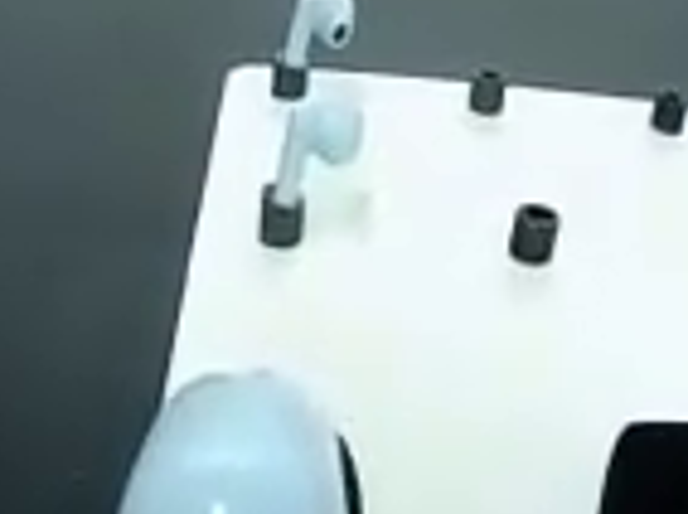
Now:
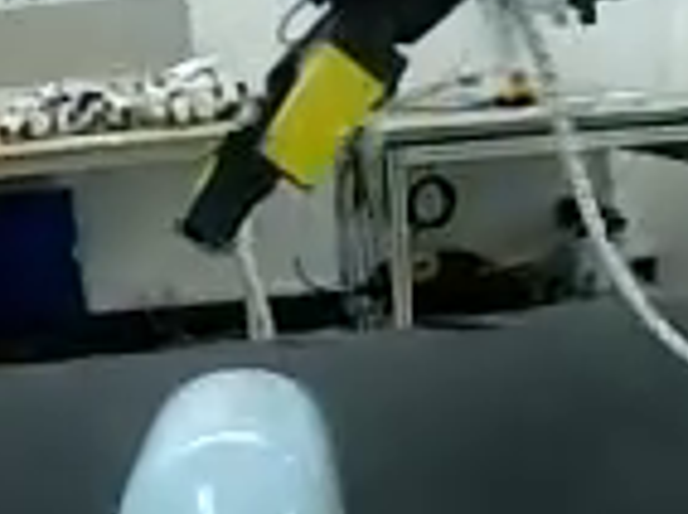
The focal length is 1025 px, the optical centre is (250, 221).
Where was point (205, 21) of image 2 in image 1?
out of view
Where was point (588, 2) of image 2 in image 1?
out of view
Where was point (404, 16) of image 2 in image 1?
out of view
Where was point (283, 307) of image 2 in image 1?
out of view
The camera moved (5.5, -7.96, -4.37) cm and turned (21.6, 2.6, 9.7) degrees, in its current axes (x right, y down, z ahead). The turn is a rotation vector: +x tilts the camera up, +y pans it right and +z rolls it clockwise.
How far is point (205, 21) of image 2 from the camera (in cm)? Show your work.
Match in image 1: out of view, so can't triangulate
Depth ≈ 311.7 cm
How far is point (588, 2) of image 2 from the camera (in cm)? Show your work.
Match in image 1: out of view, so can't triangulate
Depth ≈ 263.2 cm
